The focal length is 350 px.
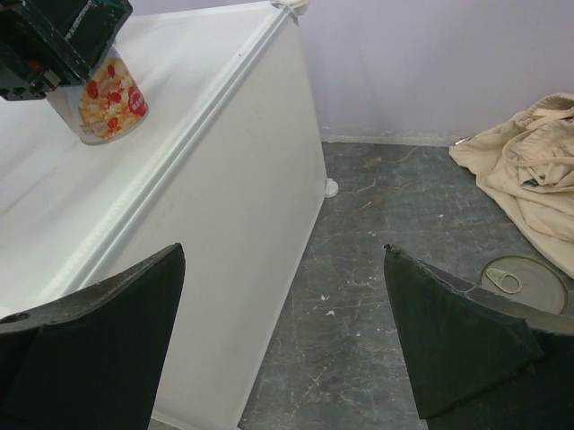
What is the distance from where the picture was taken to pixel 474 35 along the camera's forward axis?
1.588ft

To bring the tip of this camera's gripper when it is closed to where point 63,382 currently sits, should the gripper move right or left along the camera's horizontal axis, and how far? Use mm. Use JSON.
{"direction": "left", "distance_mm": 43}

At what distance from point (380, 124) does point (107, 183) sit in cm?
51.7

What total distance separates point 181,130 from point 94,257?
11.3 centimetres

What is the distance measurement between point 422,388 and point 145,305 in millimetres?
90

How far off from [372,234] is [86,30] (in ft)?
1.424

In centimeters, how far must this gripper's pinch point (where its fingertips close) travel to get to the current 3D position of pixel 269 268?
28.0

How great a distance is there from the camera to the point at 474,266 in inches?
18.49

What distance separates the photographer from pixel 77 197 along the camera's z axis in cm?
24.1

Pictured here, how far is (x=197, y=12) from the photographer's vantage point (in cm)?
42.7

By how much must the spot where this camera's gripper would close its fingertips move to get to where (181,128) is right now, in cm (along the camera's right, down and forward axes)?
(-7.7, -8.3, 11.3)

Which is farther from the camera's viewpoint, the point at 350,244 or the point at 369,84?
the point at 369,84

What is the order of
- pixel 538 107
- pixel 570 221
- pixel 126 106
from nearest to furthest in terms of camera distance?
1. pixel 126 106
2. pixel 570 221
3. pixel 538 107

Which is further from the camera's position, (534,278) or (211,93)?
(534,278)

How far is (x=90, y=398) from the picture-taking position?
0.256 ft

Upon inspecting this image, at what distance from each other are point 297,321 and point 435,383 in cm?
38.8

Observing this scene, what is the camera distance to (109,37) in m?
0.244

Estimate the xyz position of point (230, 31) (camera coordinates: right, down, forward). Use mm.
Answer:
(-59, -196, 369)

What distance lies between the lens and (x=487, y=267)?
35.5 centimetres

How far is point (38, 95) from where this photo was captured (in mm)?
223

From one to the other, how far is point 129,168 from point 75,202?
0.137 feet

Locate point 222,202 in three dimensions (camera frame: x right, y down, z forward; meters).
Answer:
(-0.056, -0.012, 0.307)

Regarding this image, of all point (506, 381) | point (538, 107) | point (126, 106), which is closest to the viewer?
point (506, 381)

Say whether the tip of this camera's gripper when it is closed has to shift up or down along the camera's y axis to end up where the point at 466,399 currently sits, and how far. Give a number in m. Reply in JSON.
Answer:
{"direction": "down", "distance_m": 0.027}

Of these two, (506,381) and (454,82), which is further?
(454,82)

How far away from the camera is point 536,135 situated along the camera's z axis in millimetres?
502

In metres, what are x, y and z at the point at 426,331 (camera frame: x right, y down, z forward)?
(0.042, 0.035, 0.105)
